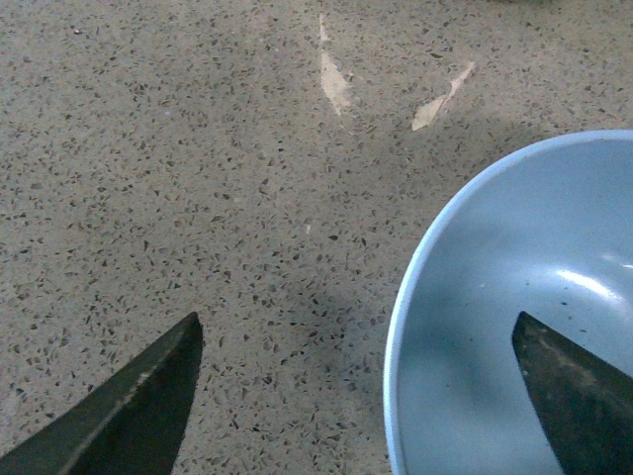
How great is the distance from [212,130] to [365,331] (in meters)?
0.101

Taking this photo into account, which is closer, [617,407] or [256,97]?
[617,407]

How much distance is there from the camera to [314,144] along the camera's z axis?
6.38 inches

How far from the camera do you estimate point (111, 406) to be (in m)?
0.067

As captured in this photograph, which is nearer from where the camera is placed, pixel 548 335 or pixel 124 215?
pixel 548 335

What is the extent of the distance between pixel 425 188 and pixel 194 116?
100mm

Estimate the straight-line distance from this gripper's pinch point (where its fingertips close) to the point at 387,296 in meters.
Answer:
0.046

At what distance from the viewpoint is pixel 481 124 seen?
168 mm

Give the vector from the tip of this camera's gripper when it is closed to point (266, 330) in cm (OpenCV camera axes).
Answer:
(-2.6, 0.9, 3.7)

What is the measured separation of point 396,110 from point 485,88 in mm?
43

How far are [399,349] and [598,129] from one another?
0.153m

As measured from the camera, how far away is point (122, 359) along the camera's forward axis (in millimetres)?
134

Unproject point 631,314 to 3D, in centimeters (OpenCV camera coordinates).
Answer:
(11.3, 2.5, 14.1)

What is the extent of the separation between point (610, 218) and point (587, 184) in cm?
2.3

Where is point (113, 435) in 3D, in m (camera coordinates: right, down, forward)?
(-0.033, 0.031, 0.063)

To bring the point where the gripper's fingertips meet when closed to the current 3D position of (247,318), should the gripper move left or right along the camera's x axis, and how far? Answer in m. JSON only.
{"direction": "left", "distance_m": 0.033}

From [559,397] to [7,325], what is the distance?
0.168 meters

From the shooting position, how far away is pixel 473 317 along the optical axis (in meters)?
0.141

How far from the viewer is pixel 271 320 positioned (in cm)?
14.0

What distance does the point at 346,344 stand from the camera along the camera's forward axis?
13.8cm

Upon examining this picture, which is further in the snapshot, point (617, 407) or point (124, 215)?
point (124, 215)

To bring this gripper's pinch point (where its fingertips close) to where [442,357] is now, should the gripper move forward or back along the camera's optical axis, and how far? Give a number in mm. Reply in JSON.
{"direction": "forward", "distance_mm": 31}

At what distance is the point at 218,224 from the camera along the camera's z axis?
15.0 centimetres

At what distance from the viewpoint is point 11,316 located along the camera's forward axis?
13.7 cm

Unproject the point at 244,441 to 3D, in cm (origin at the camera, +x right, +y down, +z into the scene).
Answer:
(-2.3, 6.5, 12.8)

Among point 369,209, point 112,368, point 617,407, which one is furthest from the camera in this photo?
point 369,209

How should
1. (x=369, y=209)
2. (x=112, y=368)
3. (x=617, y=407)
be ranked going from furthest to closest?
(x=369, y=209)
(x=112, y=368)
(x=617, y=407)
